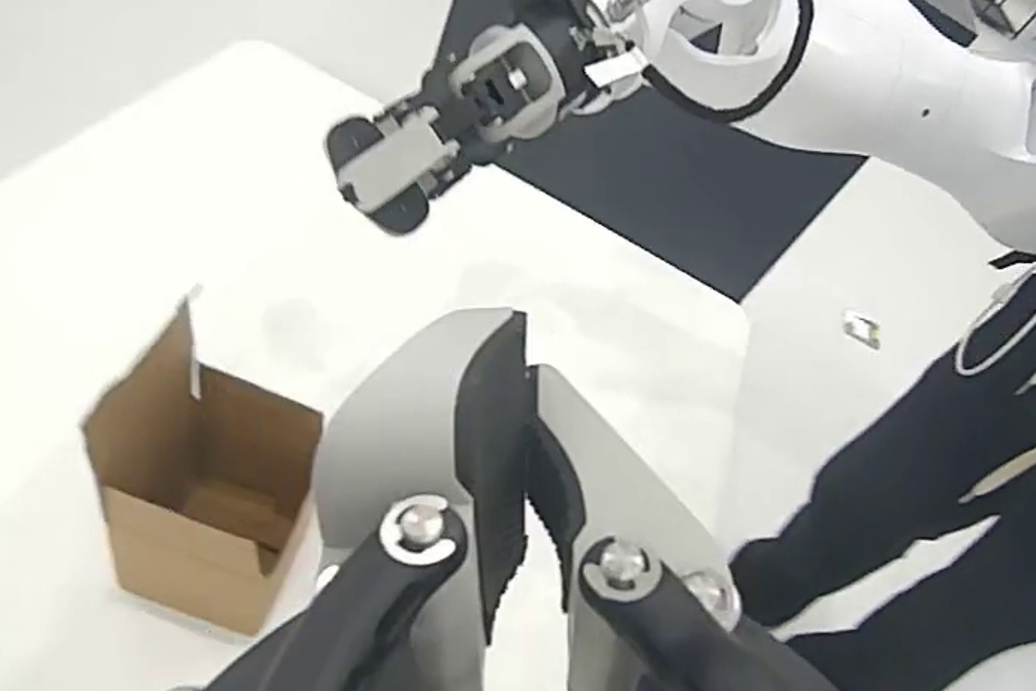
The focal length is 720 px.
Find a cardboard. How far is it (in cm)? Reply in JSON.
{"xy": [204, 459], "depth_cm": 42.3}
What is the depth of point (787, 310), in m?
2.053
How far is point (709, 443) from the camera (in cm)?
61.8
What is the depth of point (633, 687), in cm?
8.5
